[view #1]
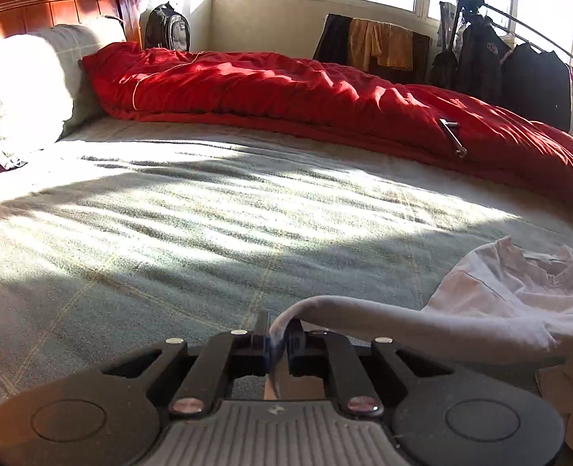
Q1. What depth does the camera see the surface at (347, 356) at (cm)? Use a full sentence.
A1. The camera sees the surface at (347, 356) at a depth of 8 cm.

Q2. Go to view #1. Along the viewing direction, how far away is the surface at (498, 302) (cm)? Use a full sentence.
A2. Looking through the camera, the surface at (498, 302) is about 25 cm away.

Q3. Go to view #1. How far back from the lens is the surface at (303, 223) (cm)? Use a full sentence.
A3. The distance between the lens and the surface at (303, 223) is 36 cm.

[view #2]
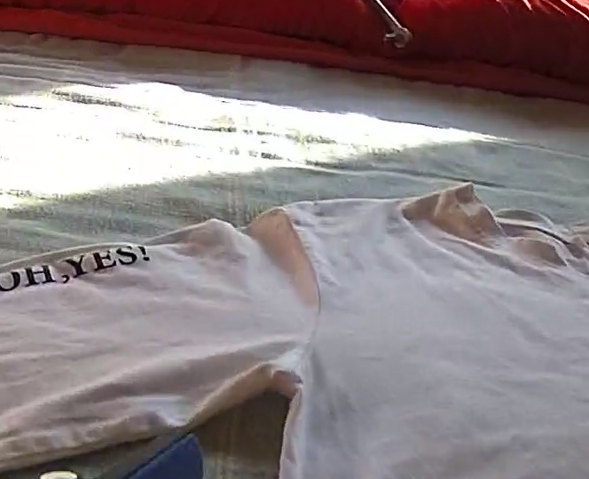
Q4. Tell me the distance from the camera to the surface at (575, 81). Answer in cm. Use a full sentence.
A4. The depth of the surface at (575, 81) is 79 cm.

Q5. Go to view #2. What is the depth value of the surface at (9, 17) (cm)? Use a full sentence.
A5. The surface at (9, 17) lies at roughly 69 cm from the camera.

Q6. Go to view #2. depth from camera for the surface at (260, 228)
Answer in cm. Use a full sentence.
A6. The camera sees the surface at (260, 228) at a depth of 42 cm.

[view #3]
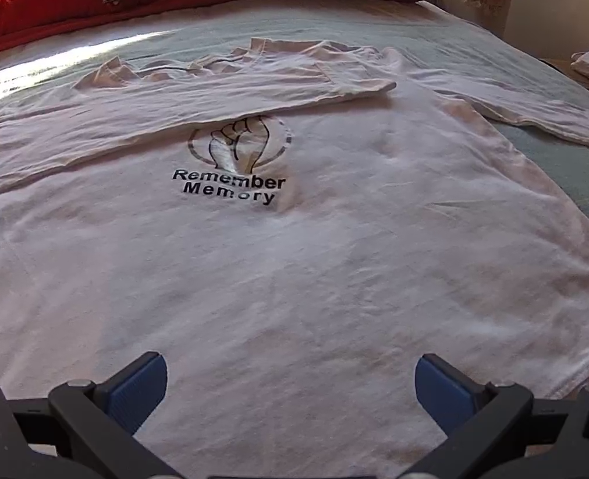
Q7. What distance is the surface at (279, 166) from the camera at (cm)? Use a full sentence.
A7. The z-distance from the camera to the surface at (279, 166) is 29 cm.

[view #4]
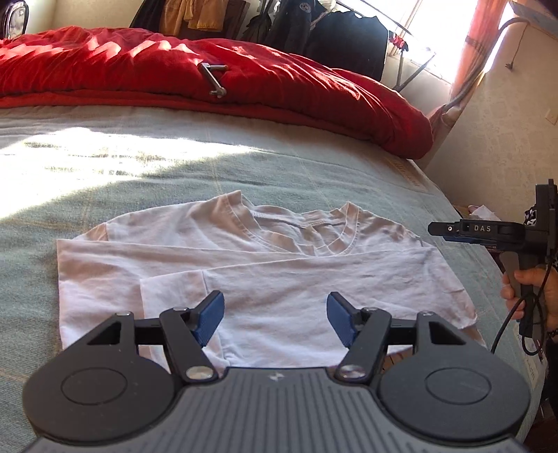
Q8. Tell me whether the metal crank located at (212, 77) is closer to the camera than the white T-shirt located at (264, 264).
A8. no

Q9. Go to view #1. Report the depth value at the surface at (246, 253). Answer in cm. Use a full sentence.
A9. The surface at (246, 253) appears at a camera distance of 30 cm.

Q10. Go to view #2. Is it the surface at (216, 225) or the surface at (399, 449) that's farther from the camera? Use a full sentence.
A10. For the surface at (216, 225) versus the surface at (399, 449), the deeper object is the surface at (216, 225).

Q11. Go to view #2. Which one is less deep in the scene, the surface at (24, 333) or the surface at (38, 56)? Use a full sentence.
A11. Between the surface at (24, 333) and the surface at (38, 56), the one that comes first in depth is the surface at (24, 333).

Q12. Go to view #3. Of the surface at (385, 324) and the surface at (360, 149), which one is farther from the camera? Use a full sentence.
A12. Between the surface at (360, 149) and the surface at (385, 324), the object deeper in the scene is the surface at (360, 149).

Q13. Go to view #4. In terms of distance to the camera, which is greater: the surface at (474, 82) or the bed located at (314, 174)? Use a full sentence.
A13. Between the surface at (474, 82) and the bed located at (314, 174), the object deeper in the scene is the surface at (474, 82).

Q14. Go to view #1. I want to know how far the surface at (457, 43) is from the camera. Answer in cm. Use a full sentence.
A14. Measured from the camera, the surface at (457, 43) is 126 cm away.

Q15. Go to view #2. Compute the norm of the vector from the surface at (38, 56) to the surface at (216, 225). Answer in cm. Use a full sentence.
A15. From the surface at (38, 56) to the surface at (216, 225) it is 37 cm.

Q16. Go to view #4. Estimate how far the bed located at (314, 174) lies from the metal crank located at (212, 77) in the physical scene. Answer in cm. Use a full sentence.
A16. The metal crank located at (212, 77) and the bed located at (314, 174) are 31 cm apart.

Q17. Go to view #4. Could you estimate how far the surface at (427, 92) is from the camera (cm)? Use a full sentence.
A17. The surface at (427, 92) sits 166 cm from the camera.

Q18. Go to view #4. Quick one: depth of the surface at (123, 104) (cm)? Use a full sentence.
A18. The picture puts the surface at (123, 104) at a depth of 40 cm.

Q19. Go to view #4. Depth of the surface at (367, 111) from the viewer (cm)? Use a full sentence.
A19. The camera's distance to the surface at (367, 111) comes out to 62 cm.

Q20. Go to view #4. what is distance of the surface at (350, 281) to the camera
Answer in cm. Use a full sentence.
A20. The camera sees the surface at (350, 281) at a depth of 26 cm.

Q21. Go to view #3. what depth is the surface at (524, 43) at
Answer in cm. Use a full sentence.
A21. The depth of the surface at (524, 43) is 162 cm.

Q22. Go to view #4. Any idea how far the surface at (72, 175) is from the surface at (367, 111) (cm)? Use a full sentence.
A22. The straight-line distance between the surface at (72, 175) and the surface at (367, 111) is 69 cm.

